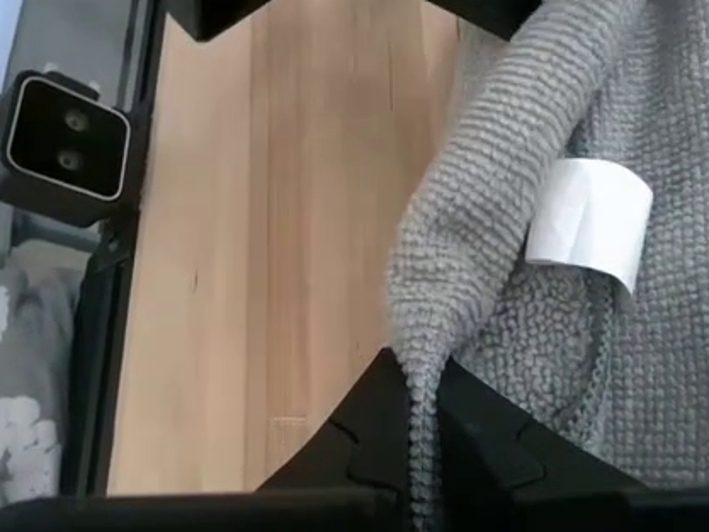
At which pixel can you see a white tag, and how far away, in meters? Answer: (592, 221), 0.097 m
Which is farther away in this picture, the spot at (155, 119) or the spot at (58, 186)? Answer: The spot at (155, 119).
